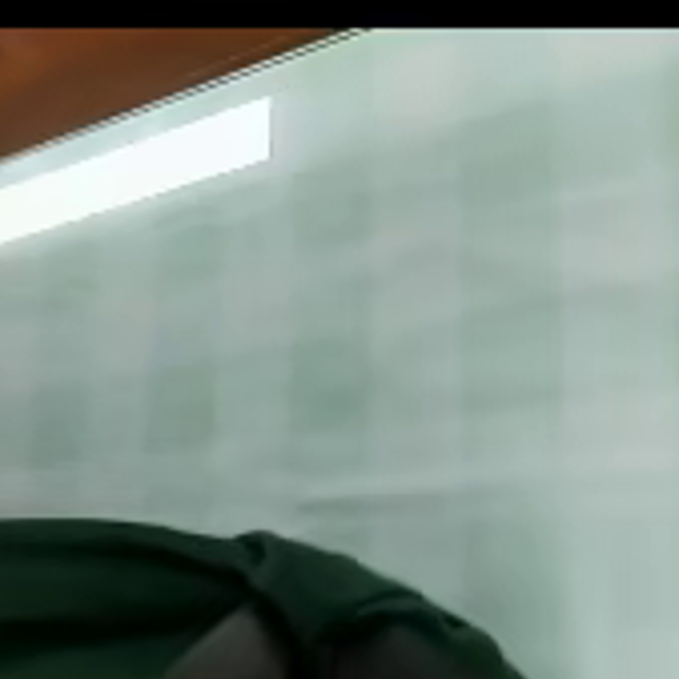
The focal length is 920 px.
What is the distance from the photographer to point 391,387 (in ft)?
1.215

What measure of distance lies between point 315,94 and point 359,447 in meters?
0.164

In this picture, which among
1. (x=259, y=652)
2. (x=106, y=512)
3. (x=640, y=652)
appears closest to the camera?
(x=259, y=652)

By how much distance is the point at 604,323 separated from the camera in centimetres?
33.6

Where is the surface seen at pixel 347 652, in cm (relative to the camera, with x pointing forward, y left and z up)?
(14.7, -0.1, -5.1)

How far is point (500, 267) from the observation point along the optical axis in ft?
1.183

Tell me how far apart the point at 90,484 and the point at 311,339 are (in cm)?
13.5

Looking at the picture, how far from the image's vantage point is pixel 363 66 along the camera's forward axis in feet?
1.363

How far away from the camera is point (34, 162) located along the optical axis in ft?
1.679

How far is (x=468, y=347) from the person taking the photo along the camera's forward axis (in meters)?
0.359

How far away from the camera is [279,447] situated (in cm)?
38.8

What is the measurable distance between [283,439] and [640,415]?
145 mm

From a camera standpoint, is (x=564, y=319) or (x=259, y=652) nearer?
(x=259, y=652)

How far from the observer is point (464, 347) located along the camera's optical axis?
36.0 cm

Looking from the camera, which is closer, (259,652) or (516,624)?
(259,652)

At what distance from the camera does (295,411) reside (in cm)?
38.9

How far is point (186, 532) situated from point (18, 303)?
17.6 centimetres

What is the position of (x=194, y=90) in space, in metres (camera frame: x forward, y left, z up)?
(0.466, 0.072, 0.123)

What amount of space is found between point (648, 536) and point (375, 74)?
0.226 m

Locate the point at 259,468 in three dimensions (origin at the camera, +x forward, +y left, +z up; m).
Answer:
(0.391, 0.034, -0.055)

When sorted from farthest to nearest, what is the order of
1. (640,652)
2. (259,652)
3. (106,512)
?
(106,512) > (640,652) > (259,652)

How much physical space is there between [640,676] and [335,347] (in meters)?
0.172

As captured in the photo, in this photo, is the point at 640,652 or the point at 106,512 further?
the point at 106,512
